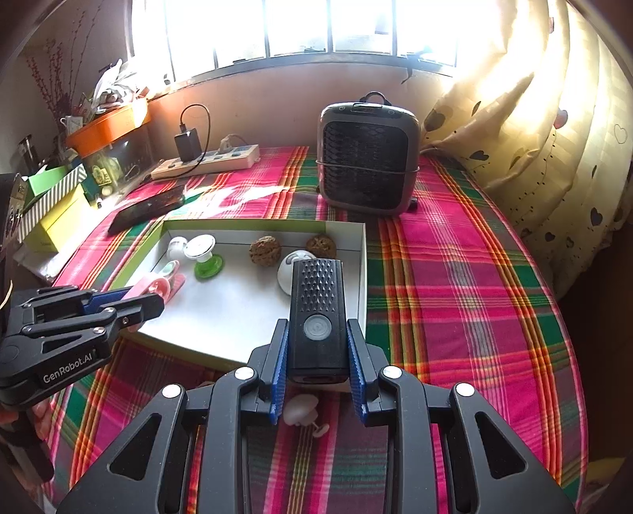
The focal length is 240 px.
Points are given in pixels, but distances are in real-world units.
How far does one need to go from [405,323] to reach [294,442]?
12.6 cm

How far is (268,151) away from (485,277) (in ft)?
1.568

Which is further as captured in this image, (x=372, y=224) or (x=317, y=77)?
(x=317, y=77)

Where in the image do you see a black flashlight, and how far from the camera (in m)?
(315, 317), 0.110 m

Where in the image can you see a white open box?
[361, 253]

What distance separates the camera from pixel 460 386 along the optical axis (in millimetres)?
63

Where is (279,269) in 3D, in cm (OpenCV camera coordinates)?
(-3.2, 0.4, 22.0)

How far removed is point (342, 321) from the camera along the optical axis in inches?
4.27

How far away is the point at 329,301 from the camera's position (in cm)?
11.5

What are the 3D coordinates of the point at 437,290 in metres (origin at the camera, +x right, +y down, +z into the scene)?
(0.116, 0.024, 0.209)

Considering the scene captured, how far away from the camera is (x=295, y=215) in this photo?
0.301 meters

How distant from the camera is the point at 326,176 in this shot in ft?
0.893

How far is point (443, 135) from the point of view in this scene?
1.281 ft

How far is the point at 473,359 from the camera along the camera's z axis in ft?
0.512

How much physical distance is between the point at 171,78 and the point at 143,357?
68.3cm

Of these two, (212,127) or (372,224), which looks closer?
(372,224)

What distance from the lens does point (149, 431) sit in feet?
0.153

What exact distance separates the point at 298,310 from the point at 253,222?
153 mm

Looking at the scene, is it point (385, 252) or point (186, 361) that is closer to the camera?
point (186, 361)
